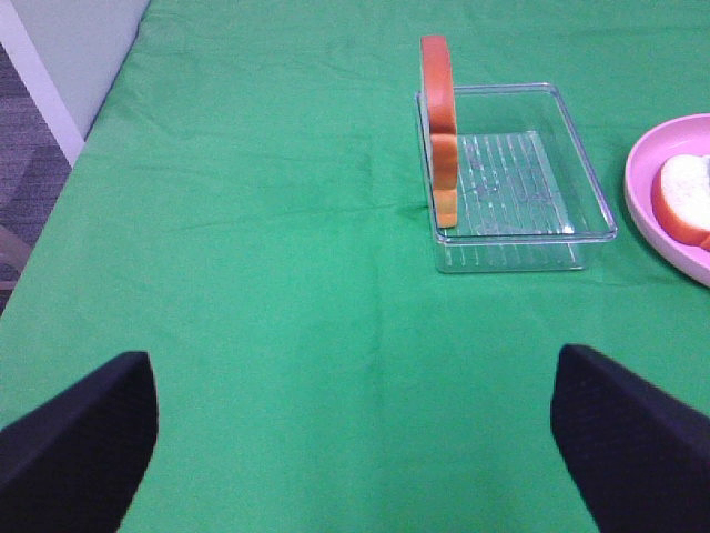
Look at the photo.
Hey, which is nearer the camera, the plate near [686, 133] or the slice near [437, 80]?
slice
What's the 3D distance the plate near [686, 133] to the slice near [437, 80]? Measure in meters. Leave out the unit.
0.272
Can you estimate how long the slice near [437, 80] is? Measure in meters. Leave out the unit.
0.152
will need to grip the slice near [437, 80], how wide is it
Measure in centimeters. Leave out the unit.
1.9
